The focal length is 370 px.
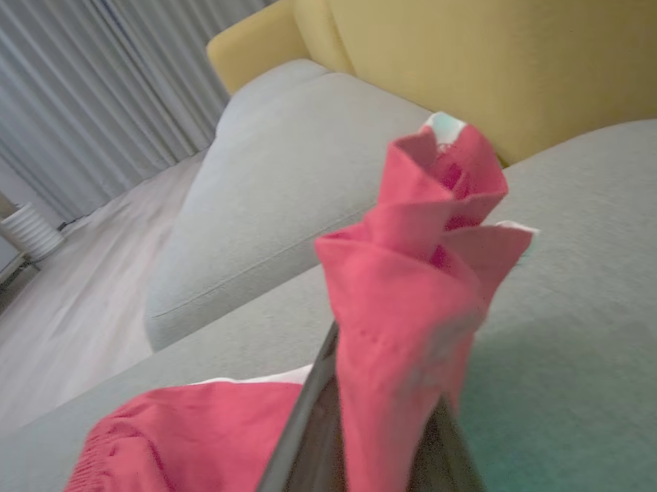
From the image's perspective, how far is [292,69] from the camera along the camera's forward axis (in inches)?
74.67

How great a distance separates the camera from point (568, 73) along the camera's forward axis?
381mm

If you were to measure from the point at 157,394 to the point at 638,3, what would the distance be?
0.540m

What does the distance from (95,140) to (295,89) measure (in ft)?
9.030

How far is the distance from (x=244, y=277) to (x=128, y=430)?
12.35 inches

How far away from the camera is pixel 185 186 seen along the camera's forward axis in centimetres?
259.5

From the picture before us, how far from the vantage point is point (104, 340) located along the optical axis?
4.331ft

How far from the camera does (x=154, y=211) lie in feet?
8.050

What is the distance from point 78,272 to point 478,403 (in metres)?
2.449

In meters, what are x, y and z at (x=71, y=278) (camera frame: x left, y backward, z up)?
(1.390, -2.109, -0.182)

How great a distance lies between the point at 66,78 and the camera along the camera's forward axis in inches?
121.52

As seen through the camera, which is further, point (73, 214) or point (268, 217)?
point (73, 214)

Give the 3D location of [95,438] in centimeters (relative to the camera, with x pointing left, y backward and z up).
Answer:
(11.4, -18.2, -9.4)

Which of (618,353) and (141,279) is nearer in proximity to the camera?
(618,353)

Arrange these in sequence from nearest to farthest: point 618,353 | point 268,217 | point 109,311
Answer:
point 618,353 → point 268,217 → point 109,311

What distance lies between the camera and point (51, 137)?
324.5 centimetres

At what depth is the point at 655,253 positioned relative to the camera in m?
0.178

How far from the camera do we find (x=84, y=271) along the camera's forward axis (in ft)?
6.914

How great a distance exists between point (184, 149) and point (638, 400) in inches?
146.01

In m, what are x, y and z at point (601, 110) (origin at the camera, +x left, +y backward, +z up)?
(-0.316, -0.397, 0.159)

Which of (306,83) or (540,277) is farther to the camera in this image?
(306,83)

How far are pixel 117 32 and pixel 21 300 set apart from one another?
208.2 cm

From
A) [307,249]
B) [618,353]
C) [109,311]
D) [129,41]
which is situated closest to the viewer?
[618,353]
